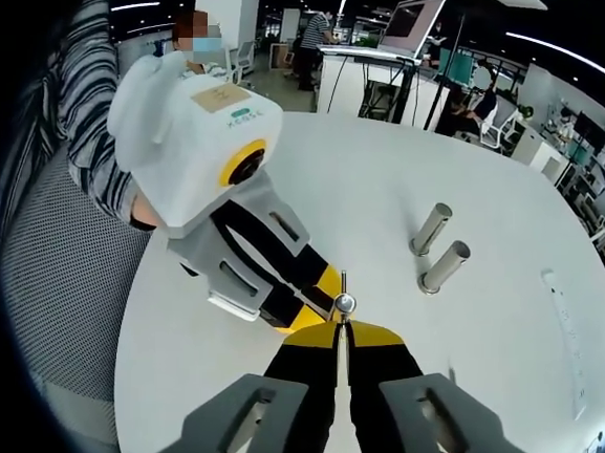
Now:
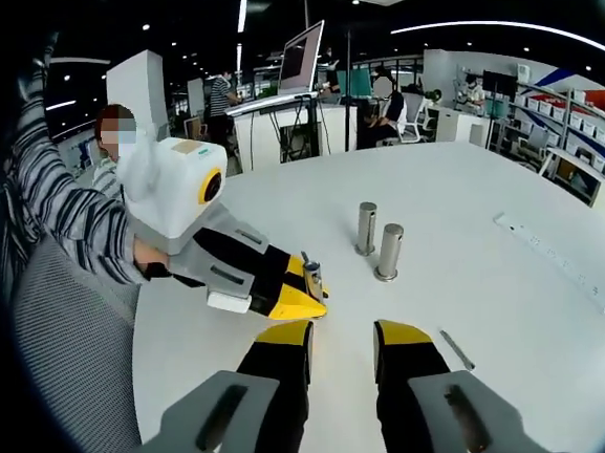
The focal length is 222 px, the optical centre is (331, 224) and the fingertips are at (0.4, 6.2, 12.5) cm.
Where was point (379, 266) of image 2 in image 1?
[425, 275]
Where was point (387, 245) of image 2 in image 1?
[446, 262]
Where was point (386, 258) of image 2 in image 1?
[438, 272]
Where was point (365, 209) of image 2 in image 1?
[440, 211]
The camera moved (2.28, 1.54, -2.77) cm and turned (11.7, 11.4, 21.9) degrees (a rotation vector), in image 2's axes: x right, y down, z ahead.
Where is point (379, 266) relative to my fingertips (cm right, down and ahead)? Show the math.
Match in image 1: (425, 275)
Lens distortion: too large to triangulate
Estimated depth ≈ 23.9 cm
Right of the camera ≈ 5.3 cm
Down from the camera ≈ 4.7 cm
From the fingertips = (right, down, depth) − fingertips = (5.3, 4.7, 23.9) − (0.4, 6.2, 12.5) = (4.9, -1.5, 11.4) cm
Is that point where the fingertips would close? no
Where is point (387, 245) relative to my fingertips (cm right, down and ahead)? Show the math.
Match in image 1: (446, 262)
Lens distortion: too large to triangulate
Estimated depth ≈ 21.3 cm
Right of the camera ≈ 5.5 cm
Down from the camera ≈ 2.1 cm
From the fingertips = (right, down, depth) − fingertips = (5.5, 2.1, 21.3) − (0.4, 6.2, 12.5) = (5.1, -4.1, 8.8) cm
Is that point where the fingertips would close? no
